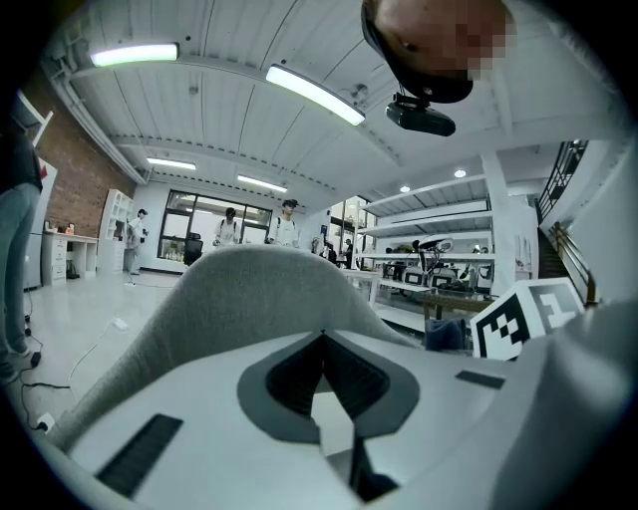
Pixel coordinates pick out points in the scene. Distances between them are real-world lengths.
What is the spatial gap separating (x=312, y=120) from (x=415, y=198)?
1908 millimetres

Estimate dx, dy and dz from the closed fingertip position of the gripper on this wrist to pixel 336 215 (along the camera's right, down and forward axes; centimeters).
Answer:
(77.1, -188.2, 648.1)

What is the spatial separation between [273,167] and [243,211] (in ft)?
6.852

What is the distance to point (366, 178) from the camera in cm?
315.0

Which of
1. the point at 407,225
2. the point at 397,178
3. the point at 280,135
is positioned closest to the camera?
the point at 407,225

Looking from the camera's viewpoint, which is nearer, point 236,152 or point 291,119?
point 291,119

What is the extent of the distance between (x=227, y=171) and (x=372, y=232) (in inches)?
150.08

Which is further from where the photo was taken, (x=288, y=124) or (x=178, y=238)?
(x=178, y=238)

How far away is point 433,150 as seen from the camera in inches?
72.83

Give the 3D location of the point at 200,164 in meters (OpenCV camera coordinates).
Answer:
(-2.924, -2.269, 2.808)

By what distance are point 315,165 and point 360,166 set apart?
96.2cm

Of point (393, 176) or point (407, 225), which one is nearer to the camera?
point (407, 225)

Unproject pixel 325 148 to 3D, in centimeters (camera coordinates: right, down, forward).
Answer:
(11.7, -198.1, 242.2)

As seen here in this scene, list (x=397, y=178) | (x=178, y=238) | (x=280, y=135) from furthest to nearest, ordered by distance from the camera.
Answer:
(x=178, y=238)
(x=397, y=178)
(x=280, y=135)

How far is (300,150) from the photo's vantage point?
8.318ft

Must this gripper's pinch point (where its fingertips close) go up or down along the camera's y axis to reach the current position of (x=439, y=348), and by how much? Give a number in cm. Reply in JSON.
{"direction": "down", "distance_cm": 9.4}

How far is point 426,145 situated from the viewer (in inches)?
72.73

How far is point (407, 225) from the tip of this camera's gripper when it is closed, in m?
2.081

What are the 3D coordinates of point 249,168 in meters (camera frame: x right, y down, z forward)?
(-1.549, -1.959, 2.910)

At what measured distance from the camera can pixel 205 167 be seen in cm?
296.8

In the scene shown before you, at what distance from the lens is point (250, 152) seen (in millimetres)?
2599

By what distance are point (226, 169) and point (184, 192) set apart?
1.839m

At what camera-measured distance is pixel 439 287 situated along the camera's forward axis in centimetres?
138.9

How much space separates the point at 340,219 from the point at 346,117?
5.372 meters

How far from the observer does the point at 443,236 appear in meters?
1.428

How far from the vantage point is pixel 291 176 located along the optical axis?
3.344 metres

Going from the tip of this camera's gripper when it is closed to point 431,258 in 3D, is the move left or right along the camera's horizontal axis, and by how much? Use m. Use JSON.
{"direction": "right", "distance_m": 1.253}
